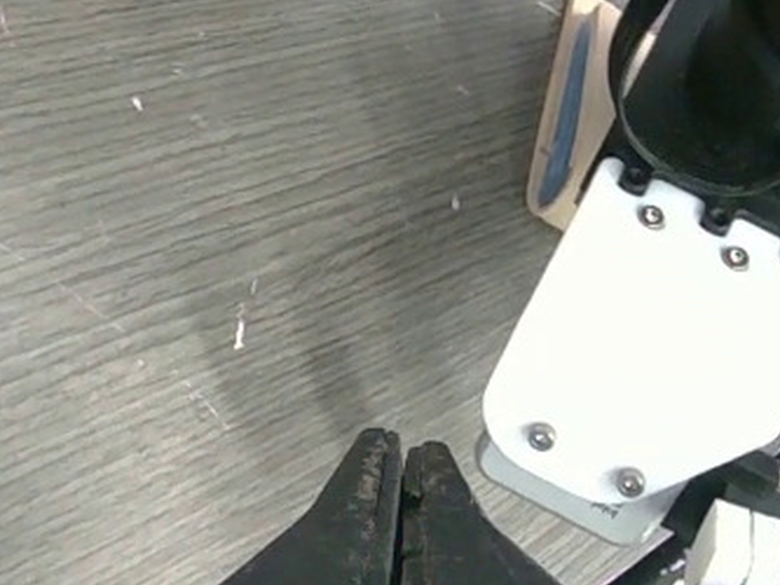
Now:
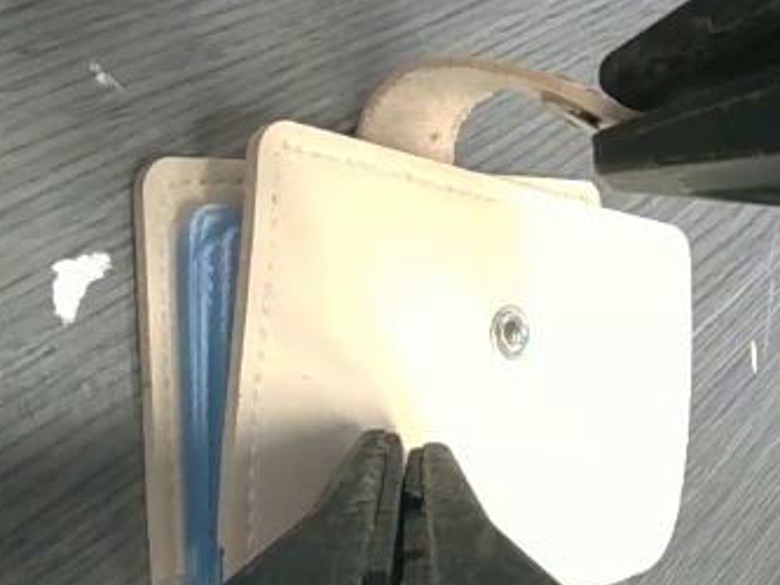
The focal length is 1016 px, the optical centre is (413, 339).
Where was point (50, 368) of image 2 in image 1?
[368, 16]
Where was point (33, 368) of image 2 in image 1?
[362, 12]
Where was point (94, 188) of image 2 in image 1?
out of view
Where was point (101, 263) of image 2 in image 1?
out of view
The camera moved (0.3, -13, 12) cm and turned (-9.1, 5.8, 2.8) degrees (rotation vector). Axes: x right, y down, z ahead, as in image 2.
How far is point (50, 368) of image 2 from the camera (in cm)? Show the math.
Match in image 1: (368, 16)
Lens distortion: small
With the camera's turn undone = (368, 16) rotated by (9.1, -5.8, -2.8) degrees = (236, -172)
Disparity in y = -172 - 368 = -540 px
Pixels from centre = -172 - 339 = -511 px
Depth = (focal length · move down - pixels from centre · move ahead) / disparity = (1016 · (-13) - (-511) · 12) / (-540) = (-13208 - (-6132)) / (-540) = -7076 / (-540) = 13.1 cm
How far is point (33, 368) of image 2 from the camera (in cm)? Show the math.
Match in image 1: (362, 12)
Lens distortion: small
With the camera's turn undone = (362, 12) rotated by (9.1, -5.8, -2.8) degrees = (229, -177)
Disparity in y = -177 - 368 = -545 px
Pixels from centre = -177 - 339 = -516 px
Depth = (focal length · move down - pixels from centre · move ahead) / disparity = (1016 · (-13) - (-516) · 12) / (-545) = (-13208 - (-6192)) / (-545) = -7016 / (-545) = 12.9 cm
